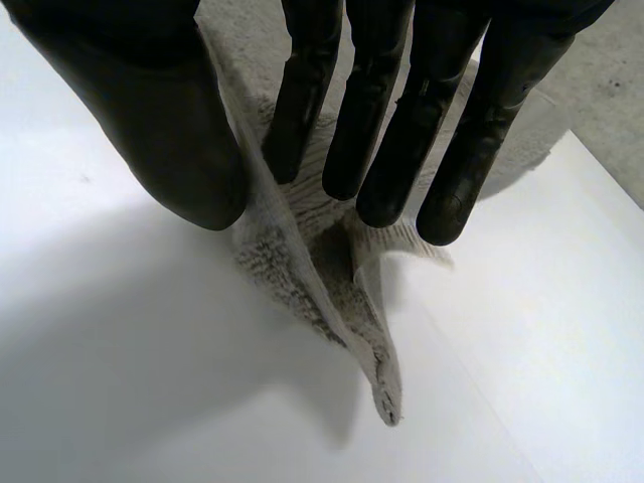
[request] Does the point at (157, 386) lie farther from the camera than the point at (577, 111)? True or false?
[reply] False
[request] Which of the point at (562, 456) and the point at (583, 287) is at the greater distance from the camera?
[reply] point at (583, 287)
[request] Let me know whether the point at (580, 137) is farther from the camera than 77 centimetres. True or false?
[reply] False
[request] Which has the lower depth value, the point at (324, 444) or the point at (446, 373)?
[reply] point at (324, 444)
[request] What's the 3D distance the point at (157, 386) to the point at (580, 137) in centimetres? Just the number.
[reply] 66
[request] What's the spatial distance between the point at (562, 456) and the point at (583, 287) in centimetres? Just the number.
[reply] 19
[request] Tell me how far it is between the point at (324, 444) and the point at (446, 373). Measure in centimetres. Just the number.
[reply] 10
